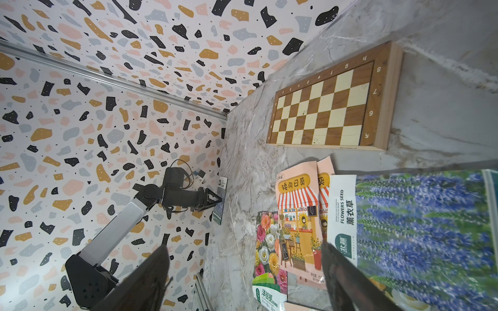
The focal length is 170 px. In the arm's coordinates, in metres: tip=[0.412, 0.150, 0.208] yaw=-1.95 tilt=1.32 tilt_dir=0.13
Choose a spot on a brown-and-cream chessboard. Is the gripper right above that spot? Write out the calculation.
Brown-and-cream chessboard: at (323, 108)
Where the gripper would land: (415, 261)
Gap right in the image ≈ -0.025 m
Gap up in the image ≈ 0.198 m
Image right, in the arm's axes = (cos(yaw), sin(yaw)) = (cos(-1.95), sin(-1.95)) = (-0.370, -0.929)
Image up, in the arm's axes = (-sin(yaw), cos(yaw)) = (0.929, -0.370)
Move = gap right × image right + gap up × image up = -0.025 × (-0.370, -0.929) + 0.198 × (0.929, -0.370) = (0.193, -0.050) m
Target = tip + move = (0.412, 0.150) + (0.193, -0.050) = (0.605, 0.100) m
Length of the move = √(0.193² + (-0.050)²) = 0.199 m
Lined up (within 0.02 m)? 0.199 ≥ 0.02, so no
